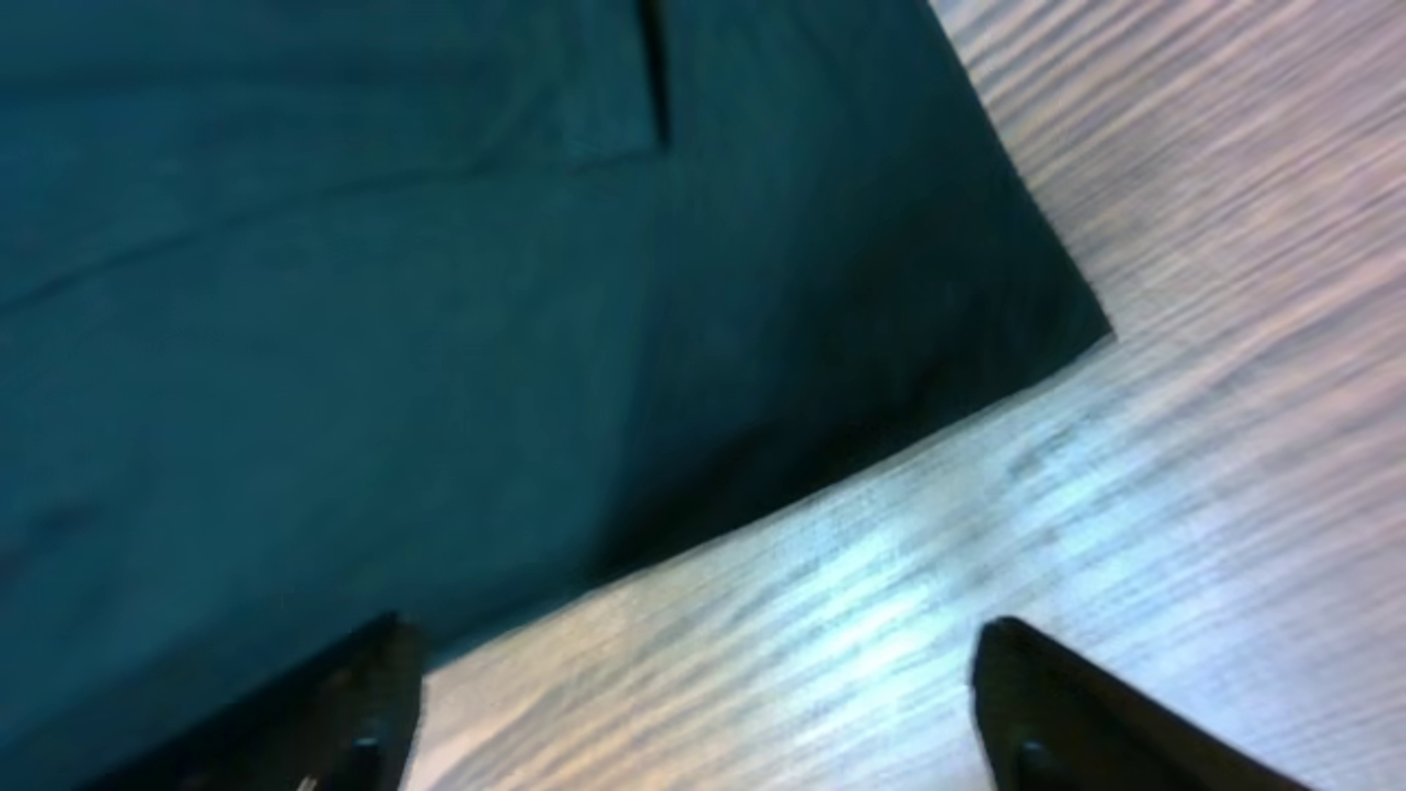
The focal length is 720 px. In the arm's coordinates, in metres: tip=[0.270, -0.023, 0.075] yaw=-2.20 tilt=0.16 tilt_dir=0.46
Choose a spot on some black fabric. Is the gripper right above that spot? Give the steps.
Black fabric: pixel (495, 282)
Going straight down, the gripper lands at: (748, 418)
Offset right in the image ≈ -0.062 m
Offset up in the image ≈ 0.032 m
Image right, in the arm's axes = (cos(yaw), sin(yaw)) = (cos(-2.20), sin(-2.20)) = (-0.589, -0.808)
Image up, in the arm's axes = (-sin(yaw), cos(yaw)) = (0.808, -0.589)
Move = offset right · image right + offset up · image up = -0.062 · (-0.589, -0.808) + 0.032 · (0.808, -0.589) = (0.062, 0.031) m
New position = tip + move = (0.270, -0.023) + (0.062, 0.031) = (0.332, 0.008) m
Distance to move = √(0.062² + 0.031²) = 0.069 m
Lined up (within 0.02 m)? 0.069 ≥ 0.02, so no
